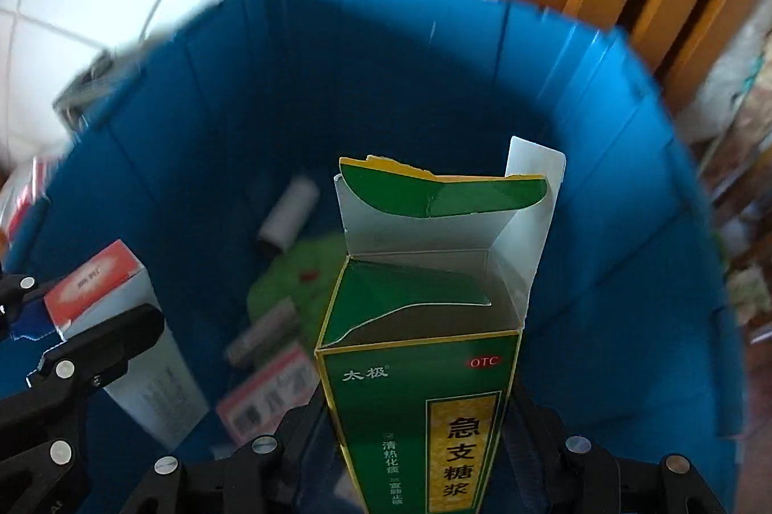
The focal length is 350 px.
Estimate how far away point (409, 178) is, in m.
0.091
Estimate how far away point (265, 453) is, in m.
0.070
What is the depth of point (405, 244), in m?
0.116
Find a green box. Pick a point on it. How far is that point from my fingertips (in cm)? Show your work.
Where the fingertips would meet: pixel (427, 378), depth ≈ 12.9 cm
Green box: pixel (423, 323), depth ≈ 9.3 cm
Forward = object depth − fingertip depth = 9.3 − 12.9 = -3.6 cm
Right of the fingertips ≈ -0.1 cm
Down from the fingertips ≈ -2.6 cm
Total distance = √(forward² + right² + down²) = √((-3.6)² + (-0.1)² + (-2.6)²) = 4.4 cm
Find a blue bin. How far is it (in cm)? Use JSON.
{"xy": [160, 189], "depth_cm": 21.1}
